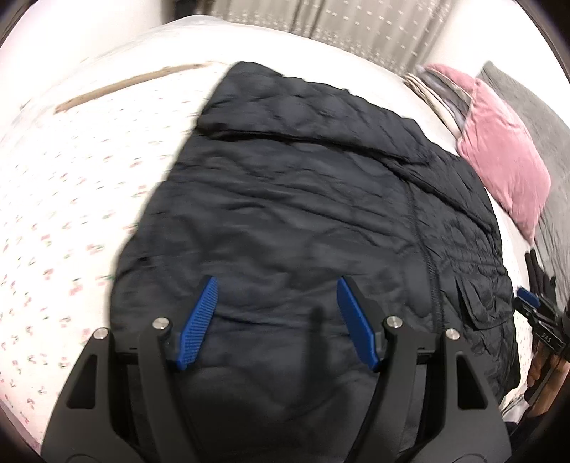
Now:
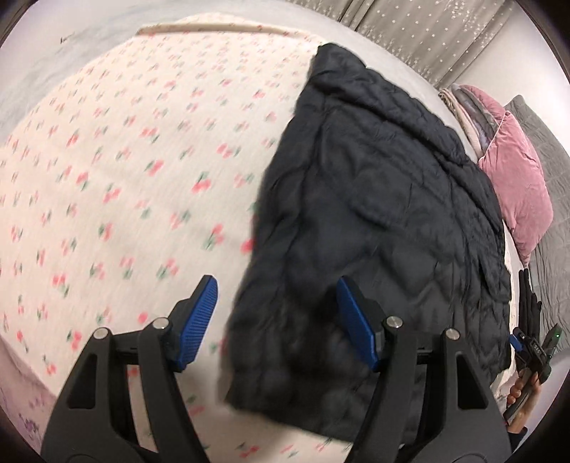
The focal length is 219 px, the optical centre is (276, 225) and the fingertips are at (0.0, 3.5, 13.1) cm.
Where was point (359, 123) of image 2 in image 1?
[242, 163]
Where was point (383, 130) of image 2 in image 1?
[283, 159]
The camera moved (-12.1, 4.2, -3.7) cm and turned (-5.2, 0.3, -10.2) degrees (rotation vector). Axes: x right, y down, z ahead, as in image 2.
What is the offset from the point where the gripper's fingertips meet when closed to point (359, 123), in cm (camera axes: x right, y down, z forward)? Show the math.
Same point in image 1: (242, 163)
Lens distortion: too large to triangulate
Depth ≈ 23.2 cm
Right of the camera ≈ 10.1 cm
Down from the camera ≈ -12.4 cm
From the fingertips = (right, down, depth) - fingertips = (10.1, -12.4, 23.2) - (0.0, 3.5, 13.1) = (10.1, -15.9, 10.1) cm
Between the fingers? no
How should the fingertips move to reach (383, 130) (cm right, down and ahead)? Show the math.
Same point in image 1: (283, 159)
Lens distortion: too large to triangulate
Depth ≈ 24.2 cm
Right of the camera ≈ 13.9 cm
Down from the camera ≈ -12.4 cm
From the fingertips = (right, down, depth) - fingertips = (13.9, -12.4, 24.2) - (0.0, 3.5, 13.1) = (13.9, -15.9, 11.1) cm
Between the fingers? no
